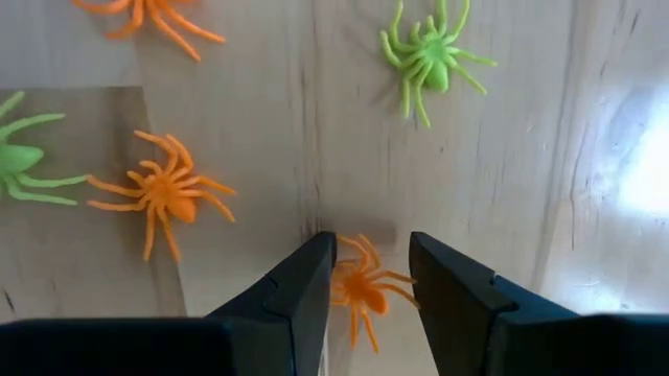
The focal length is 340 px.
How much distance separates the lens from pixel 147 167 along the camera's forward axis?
3.31 inches

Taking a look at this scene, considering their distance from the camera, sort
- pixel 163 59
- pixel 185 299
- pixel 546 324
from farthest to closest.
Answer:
pixel 185 299, pixel 163 59, pixel 546 324

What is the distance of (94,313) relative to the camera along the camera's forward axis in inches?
3.70

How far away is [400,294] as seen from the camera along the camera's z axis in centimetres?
11.2

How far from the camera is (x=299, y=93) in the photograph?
8.6cm

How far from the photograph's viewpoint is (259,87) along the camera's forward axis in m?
0.084

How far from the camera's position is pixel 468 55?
0.091 meters

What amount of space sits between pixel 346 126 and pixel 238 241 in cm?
4.4

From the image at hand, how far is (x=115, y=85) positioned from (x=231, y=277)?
0.058m

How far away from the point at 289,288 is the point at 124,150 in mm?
53

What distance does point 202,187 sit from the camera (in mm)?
89

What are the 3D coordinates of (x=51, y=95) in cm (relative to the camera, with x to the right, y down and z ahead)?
(-6.5, -2.1, 7.5)

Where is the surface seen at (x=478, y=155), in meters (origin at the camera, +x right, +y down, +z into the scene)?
(0.042, -0.010, 0.103)

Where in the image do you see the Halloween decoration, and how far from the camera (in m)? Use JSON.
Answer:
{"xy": [163, 195], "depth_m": 0.085}

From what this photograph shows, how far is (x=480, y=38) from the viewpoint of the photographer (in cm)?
9.1

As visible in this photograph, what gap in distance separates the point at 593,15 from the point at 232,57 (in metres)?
0.101

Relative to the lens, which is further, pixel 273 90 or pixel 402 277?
pixel 402 277

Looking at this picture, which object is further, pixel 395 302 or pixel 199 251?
pixel 395 302
